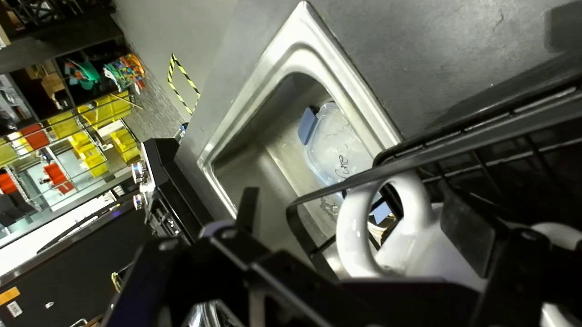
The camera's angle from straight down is 59 degrees.
